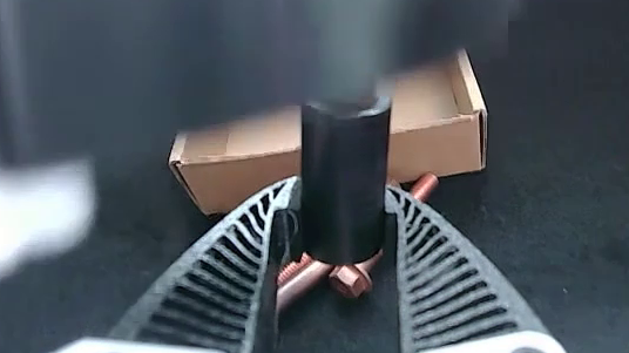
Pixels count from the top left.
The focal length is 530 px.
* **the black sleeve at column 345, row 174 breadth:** 1.9 centimetres
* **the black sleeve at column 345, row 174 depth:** 11.5 centimetres
